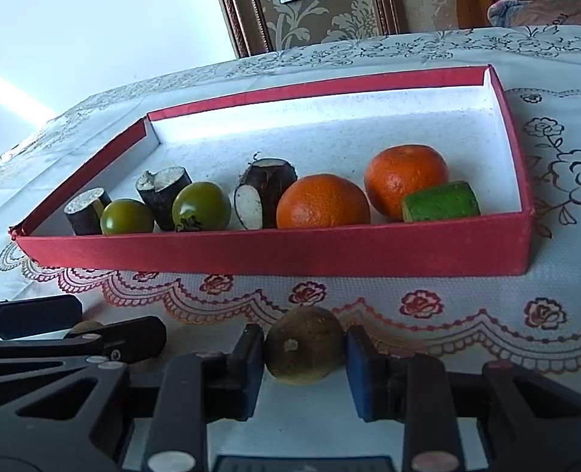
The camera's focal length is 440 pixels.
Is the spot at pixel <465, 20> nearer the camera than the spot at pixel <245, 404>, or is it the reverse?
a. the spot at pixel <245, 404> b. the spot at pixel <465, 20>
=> a
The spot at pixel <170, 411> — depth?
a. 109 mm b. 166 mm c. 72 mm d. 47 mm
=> c
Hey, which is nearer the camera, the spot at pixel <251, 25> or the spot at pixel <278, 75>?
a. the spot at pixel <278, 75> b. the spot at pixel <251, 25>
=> a
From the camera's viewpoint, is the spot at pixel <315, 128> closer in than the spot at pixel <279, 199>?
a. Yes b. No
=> b
